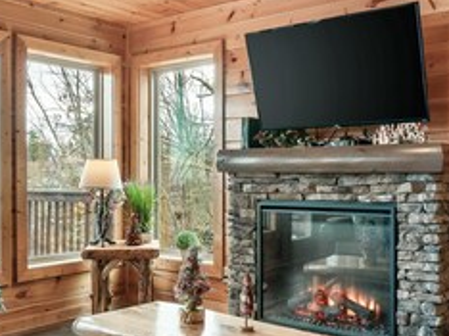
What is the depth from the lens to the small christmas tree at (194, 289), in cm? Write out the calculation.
Edges: (198, 246), (184, 323)
Real size across the view ~ 38.4 cm
Size in pixels = sqrt((198 - 184)**2 + (323 - 246)**2) = 78 px
Focal length ~ 580 px
Depth = focal length * real size / size in pixels = 580 * 38.4 / 78 = 285.5 cm
